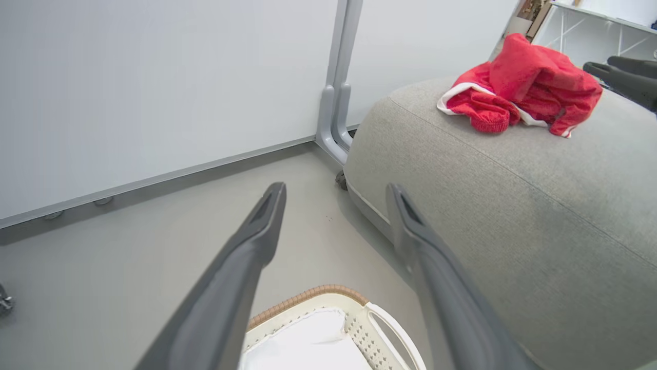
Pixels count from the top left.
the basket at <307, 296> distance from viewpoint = 34.9 centimetres
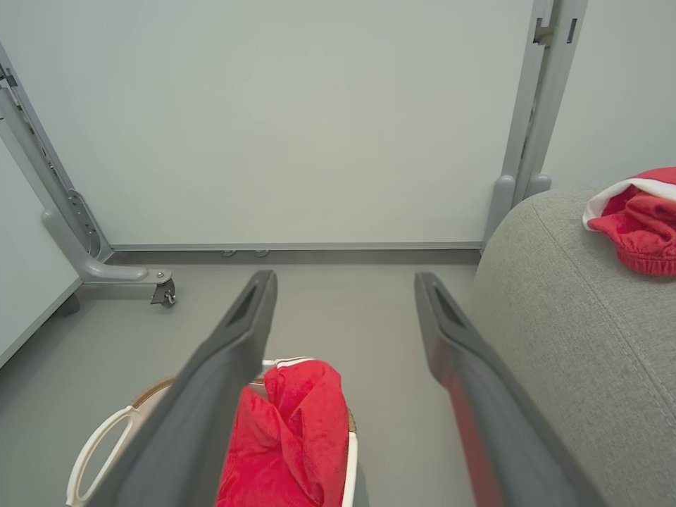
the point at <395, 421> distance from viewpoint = 54.1 centimetres
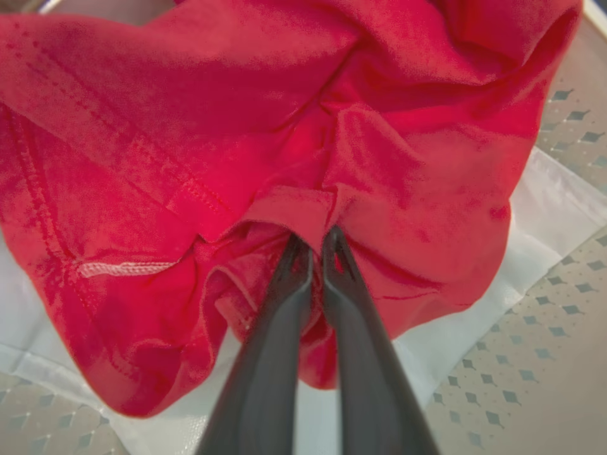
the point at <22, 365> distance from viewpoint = 12.9 centimetres
